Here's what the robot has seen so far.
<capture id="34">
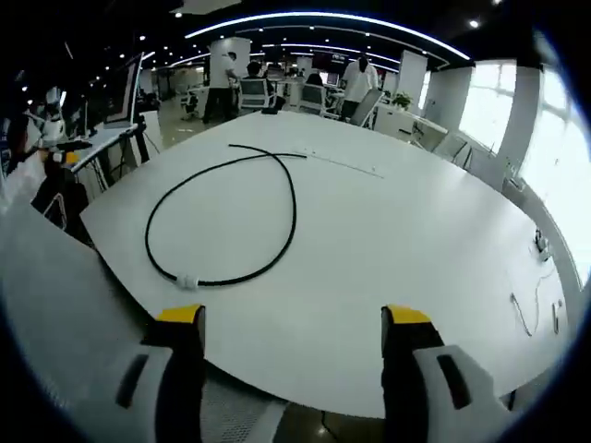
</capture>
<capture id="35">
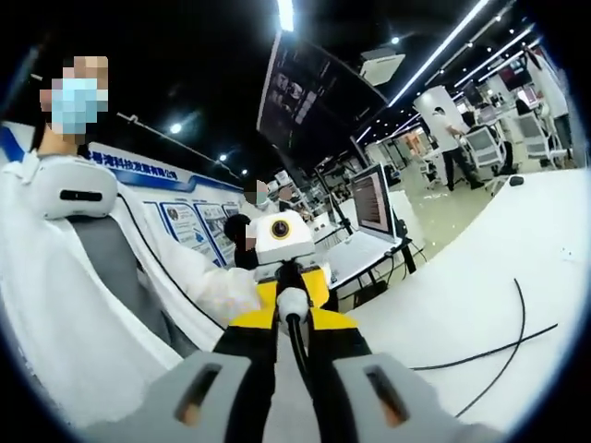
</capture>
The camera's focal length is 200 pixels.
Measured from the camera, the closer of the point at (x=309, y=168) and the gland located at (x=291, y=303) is the gland located at (x=291, y=303).
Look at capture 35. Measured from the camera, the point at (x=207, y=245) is 89 inches away.
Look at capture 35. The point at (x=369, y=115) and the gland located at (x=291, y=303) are 19 inches apart.
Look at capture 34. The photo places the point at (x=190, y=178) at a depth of 18 inches.
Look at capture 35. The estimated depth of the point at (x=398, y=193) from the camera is 73 inches.
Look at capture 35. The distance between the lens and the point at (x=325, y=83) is 17 inches.
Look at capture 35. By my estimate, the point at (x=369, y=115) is 17 inches from the camera.
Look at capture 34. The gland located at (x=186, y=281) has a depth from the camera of 10 inches.
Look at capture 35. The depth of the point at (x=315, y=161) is 31 inches.
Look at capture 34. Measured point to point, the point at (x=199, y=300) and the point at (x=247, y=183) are 11 inches apart.
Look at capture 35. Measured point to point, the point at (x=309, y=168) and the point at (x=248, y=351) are 34 inches apart.
